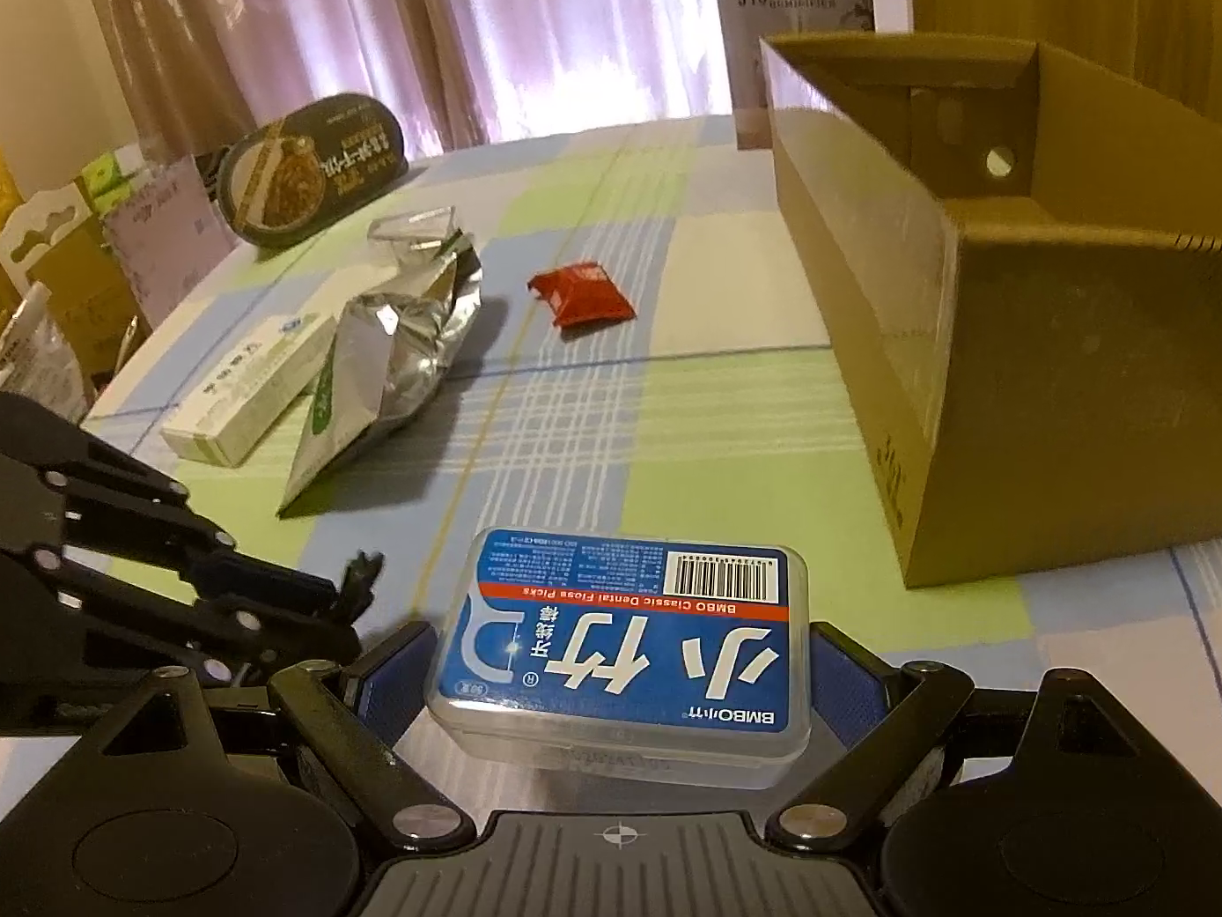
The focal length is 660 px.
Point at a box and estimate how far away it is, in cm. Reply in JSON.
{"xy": [657, 661], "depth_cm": 12.5}
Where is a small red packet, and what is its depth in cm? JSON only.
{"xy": [578, 291], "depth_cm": 36.3}
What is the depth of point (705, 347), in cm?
33.3
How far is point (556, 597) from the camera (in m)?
0.137
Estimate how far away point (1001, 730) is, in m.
0.075
